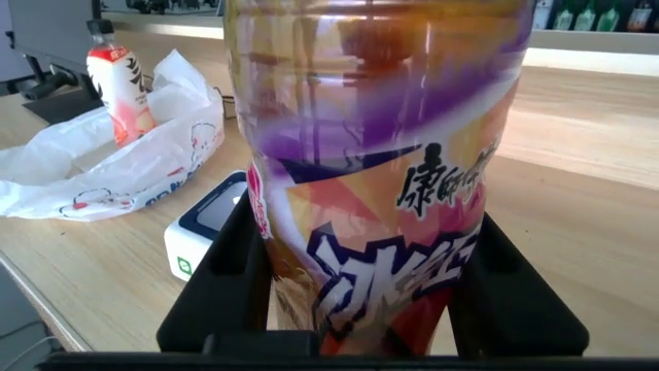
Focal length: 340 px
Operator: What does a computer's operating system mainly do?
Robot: Manages hardware and runs programs
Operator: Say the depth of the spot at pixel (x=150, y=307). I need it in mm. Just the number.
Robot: 305
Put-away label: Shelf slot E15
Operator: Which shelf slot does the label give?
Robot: The label gives shelf slot E15.
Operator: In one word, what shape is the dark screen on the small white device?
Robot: Rectangular
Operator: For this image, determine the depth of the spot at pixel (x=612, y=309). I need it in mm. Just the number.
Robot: 291
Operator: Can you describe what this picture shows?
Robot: A black gripper is around a bottle with a colourful label above a wooden counter, with a plastic bag, another bottle and a small white device behind it.
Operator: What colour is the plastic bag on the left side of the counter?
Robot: Mostly white
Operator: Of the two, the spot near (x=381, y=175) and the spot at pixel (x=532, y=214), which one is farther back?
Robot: spot at pixel (x=532, y=214)
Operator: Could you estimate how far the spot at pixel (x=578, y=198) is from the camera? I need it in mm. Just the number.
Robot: 431
